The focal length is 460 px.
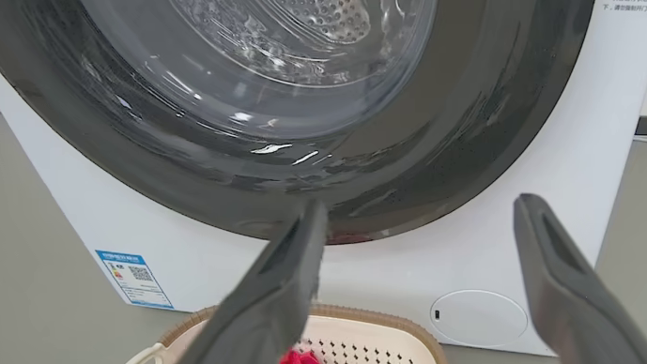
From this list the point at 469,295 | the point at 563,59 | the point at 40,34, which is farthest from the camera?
the point at 469,295

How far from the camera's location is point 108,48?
1.408 ft

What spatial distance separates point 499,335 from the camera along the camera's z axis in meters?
0.532

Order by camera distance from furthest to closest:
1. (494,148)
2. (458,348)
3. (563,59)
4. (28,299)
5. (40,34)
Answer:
1. (28,299)
2. (458,348)
3. (40,34)
4. (494,148)
5. (563,59)

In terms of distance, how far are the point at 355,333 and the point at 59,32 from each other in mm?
395

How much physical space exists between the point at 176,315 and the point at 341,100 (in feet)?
1.539

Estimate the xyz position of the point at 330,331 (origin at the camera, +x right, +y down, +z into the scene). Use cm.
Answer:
(0.9, 15.9, 51.7)

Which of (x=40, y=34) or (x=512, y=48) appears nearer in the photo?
(x=512, y=48)

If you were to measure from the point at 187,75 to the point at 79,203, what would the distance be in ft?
0.837

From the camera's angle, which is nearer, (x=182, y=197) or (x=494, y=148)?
(x=494, y=148)

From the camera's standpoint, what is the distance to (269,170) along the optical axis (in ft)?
1.431

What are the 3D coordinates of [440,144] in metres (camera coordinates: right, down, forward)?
(0.089, -0.028, 0.342)

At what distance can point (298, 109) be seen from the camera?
422 millimetres

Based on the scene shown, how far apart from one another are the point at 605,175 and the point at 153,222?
1.584 feet

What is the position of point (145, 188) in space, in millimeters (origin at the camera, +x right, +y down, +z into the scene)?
(-170, 4, 488)

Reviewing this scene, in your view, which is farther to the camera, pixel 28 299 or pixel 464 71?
pixel 28 299

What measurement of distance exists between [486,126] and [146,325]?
59.5 cm

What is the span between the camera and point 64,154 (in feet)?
1.783

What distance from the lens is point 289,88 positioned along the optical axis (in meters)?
0.423

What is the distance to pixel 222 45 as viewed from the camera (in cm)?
42.5

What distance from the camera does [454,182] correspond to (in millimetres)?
356

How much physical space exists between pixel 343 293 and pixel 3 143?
1.012m

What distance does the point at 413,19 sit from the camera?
0.321 m
